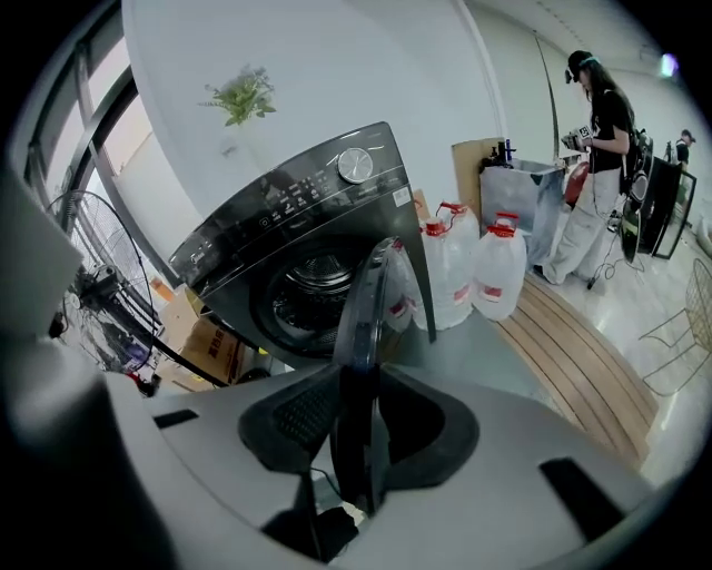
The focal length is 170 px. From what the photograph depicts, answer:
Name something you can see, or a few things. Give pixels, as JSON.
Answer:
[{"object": "person", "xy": [595, 123]}]

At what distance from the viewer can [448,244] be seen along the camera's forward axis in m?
0.56

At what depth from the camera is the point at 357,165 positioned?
0.865 ft

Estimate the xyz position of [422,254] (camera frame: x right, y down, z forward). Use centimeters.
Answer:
(17.1, -8.2, 43.7)

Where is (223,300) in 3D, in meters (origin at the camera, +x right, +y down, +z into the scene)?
(-0.352, 0.040, 0.365)

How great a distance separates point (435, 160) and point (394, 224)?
1.05m

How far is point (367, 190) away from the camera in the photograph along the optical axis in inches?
12.13

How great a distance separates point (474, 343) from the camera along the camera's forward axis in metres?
0.68

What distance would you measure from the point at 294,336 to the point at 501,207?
1.58 m

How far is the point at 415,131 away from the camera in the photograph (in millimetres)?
838

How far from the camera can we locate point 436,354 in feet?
2.34

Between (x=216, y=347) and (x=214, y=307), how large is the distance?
97.8 cm

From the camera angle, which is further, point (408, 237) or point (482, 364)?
point (482, 364)

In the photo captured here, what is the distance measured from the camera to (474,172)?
1024 mm

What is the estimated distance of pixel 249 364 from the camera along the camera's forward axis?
111.5 cm

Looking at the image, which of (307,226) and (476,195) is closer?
(307,226)

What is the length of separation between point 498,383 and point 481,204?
4.537ft

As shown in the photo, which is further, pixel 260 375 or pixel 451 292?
pixel 260 375
